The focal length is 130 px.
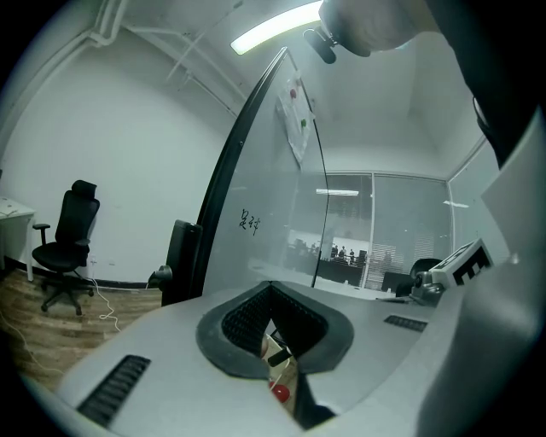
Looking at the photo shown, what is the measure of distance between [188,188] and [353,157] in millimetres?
2631

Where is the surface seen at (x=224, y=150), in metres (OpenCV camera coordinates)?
(-0.054, -0.080, 0.136)

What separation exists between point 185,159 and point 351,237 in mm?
2614

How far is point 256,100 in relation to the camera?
15.9cm

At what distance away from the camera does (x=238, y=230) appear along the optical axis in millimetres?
169

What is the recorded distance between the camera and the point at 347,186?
174.7cm

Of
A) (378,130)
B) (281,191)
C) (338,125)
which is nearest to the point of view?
(281,191)

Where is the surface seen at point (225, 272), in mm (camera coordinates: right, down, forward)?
(-58, 70, 154)

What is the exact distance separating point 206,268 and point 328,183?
6.987ft

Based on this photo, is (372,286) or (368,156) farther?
(368,156)

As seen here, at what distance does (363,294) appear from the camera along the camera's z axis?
131.8cm

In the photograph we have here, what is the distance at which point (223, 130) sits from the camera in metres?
2.033

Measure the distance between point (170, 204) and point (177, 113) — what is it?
1.364 metres

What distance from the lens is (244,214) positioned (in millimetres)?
176

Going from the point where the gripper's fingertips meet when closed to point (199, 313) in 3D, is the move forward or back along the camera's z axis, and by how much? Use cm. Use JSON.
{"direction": "back", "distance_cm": 5.6}

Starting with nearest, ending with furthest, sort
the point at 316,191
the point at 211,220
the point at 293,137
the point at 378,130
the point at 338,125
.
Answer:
the point at 211,220
the point at 293,137
the point at 316,191
the point at 378,130
the point at 338,125

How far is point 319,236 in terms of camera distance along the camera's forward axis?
3.152ft

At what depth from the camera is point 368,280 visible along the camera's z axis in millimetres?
1333

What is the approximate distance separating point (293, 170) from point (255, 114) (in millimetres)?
181

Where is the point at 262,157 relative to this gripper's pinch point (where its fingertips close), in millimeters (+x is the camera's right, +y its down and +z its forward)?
(-21, -152, 85)

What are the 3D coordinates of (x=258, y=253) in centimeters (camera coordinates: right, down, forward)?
(-2.1, 6.1, 22.1)

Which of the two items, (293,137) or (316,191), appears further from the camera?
(316,191)

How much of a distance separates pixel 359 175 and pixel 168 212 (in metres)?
2.836

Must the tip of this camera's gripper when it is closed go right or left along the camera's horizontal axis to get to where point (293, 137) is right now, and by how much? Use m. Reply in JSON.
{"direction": "right", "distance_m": 0.052}

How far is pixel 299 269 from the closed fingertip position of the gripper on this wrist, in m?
0.440

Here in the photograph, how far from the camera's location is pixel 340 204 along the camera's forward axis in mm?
1748

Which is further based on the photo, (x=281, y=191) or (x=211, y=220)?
(x=281, y=191)
